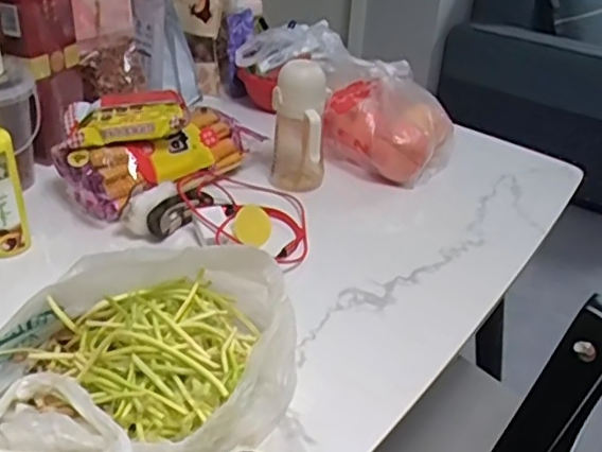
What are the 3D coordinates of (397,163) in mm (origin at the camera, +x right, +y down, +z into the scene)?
(135, -86, 879)

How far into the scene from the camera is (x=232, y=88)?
3.814 ft

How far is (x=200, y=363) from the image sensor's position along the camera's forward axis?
0.519 m

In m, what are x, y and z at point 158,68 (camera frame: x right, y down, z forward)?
(-0.237, -0.261, 1.051)

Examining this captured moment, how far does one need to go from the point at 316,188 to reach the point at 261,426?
0.449m

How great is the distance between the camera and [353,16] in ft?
8.509

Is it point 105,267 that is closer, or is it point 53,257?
point 105,267

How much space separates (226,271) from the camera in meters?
0.592

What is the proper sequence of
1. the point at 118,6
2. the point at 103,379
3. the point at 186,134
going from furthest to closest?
the point at 118,6 > the point at 186,134 > the point at 103,379

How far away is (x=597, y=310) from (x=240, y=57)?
78.1 centimetres

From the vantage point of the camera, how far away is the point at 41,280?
0.752 metres

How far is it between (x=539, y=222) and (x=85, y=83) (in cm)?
67.9

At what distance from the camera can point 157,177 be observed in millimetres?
816

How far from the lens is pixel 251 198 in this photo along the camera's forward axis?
0.862 m

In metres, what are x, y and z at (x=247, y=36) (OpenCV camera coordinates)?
(-0.097, -0.345, 1.152)

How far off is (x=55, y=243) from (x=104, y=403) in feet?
1.054

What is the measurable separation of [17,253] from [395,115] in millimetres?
523

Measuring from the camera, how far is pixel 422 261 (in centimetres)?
97.5

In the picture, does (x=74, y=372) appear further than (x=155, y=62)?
No

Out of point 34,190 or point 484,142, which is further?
point 484,142

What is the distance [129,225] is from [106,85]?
31.0cm

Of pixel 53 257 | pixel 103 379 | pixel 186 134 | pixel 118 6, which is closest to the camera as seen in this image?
pixel 103 379

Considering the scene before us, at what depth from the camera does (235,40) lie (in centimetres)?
114.1
